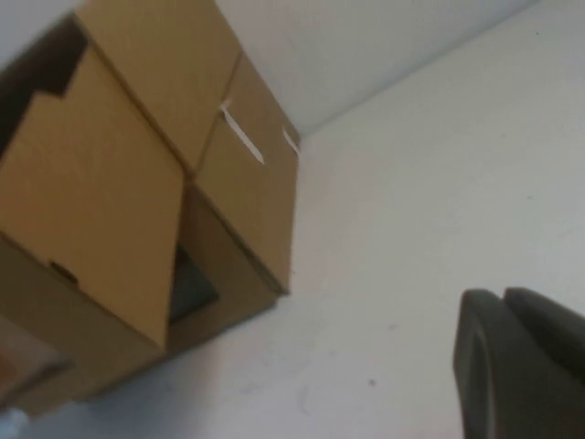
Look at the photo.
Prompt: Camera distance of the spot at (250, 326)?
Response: 47 cm

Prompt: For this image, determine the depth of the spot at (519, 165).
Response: 43 cm

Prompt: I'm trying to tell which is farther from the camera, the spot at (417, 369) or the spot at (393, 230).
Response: the spot at (393, 230)

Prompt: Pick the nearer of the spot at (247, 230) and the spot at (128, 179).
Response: the spot at (128, 179)

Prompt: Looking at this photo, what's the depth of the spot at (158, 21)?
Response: 48 cm

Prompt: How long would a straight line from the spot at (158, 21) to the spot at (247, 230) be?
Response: 20 cm

